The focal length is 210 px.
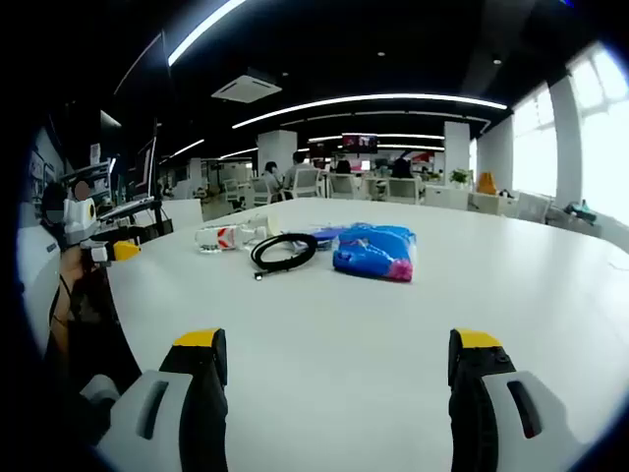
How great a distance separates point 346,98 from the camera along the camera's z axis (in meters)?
3.703

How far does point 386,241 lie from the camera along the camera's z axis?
1.084ft

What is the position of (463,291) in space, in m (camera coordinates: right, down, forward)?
(0.202, 0.081, 0.273)

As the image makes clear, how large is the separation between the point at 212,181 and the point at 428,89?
18.182ft

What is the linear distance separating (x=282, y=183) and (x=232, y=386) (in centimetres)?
360.6

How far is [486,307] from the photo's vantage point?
0.746ft

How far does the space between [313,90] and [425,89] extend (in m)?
2.256

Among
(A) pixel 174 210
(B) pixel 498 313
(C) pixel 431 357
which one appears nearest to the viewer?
(C) pixel 431 357

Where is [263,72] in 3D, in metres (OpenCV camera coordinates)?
(-1.197, -2.850, 2.542)

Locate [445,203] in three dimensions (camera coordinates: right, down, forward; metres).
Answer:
(1.729, -0.566, 2.871)

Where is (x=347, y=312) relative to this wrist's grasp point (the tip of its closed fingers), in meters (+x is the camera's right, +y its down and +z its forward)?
(0.005, 0.035, 0.120)

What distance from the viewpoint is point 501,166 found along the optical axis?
10.056 feet

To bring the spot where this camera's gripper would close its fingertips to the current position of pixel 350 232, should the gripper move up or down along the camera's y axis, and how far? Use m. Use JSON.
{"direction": "up", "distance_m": 0.068}

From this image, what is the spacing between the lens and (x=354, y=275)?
0.338 meters

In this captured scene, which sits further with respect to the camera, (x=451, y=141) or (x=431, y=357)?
(x=451, y=141)

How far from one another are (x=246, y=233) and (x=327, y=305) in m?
0.282

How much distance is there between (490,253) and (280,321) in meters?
0.491

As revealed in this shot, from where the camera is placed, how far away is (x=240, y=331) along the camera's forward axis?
0.204 metres

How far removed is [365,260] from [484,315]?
0.663 ft

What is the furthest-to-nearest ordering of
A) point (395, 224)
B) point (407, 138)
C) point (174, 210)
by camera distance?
point (407, 138) → point (174, 210) → point (395, 224)

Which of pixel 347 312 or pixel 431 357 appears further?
pixel 347 312

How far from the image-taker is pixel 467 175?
3151mm

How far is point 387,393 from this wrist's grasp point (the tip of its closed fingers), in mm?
80

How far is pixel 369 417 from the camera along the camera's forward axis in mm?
113

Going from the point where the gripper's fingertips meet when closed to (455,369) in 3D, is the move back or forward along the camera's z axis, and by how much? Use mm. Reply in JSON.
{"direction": "back", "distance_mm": 58}

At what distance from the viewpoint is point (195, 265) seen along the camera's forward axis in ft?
1.181

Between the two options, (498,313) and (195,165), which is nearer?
(498,313)
